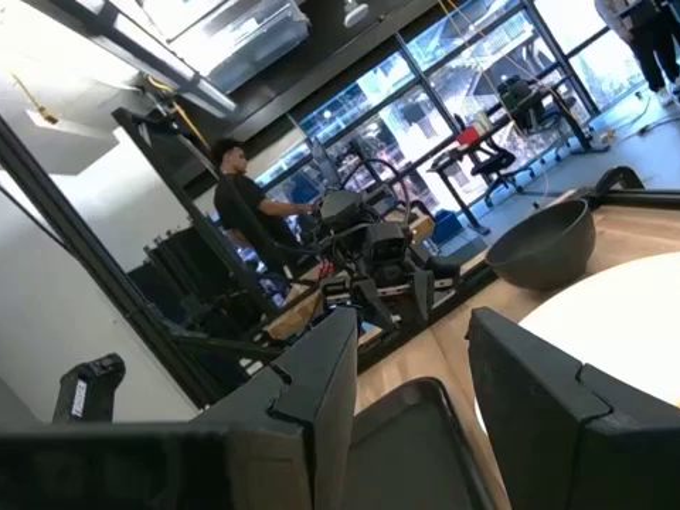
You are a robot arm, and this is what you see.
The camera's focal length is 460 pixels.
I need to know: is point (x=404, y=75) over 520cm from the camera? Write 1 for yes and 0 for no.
0
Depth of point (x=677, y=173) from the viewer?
Looks like 262.1cm.
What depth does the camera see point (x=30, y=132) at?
Around 311.0cm.
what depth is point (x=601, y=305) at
48.0cm, roughly.
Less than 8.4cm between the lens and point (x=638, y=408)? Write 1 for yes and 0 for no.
1
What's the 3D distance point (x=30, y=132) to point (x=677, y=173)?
Roughly 406.6cm in a straight line.
